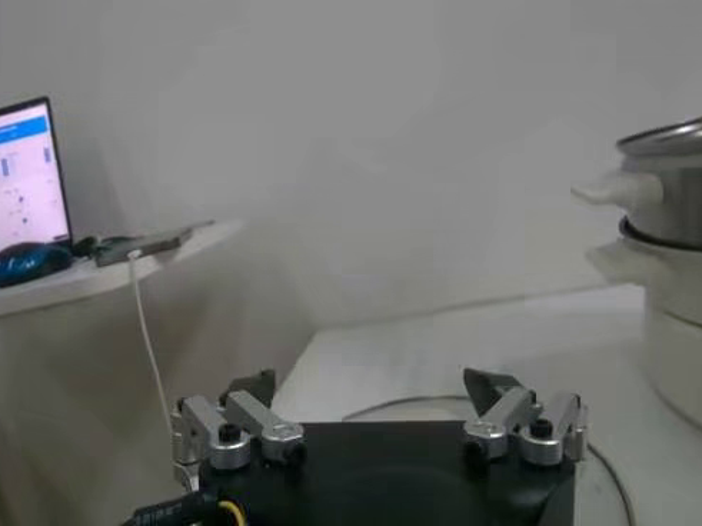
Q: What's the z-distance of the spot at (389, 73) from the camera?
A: 68.1 centimeters
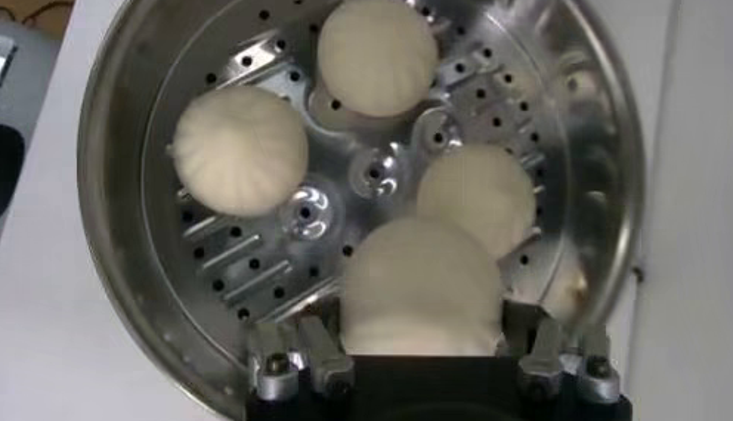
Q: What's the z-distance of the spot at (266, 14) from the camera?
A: 31.6 centimeters
